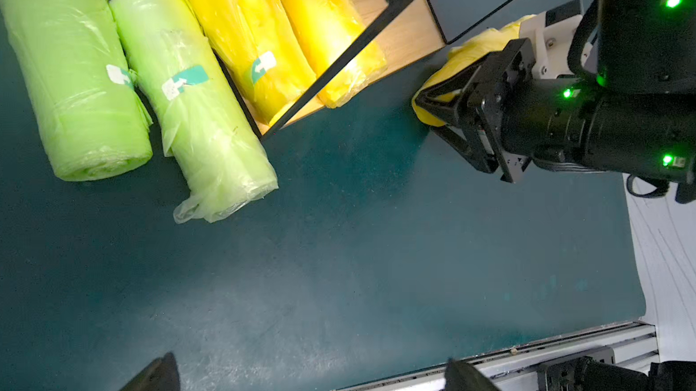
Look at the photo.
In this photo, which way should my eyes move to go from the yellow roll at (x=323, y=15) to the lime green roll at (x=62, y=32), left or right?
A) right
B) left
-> B) left
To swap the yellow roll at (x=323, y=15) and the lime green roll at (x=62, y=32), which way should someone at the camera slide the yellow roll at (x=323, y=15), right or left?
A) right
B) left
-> B) left
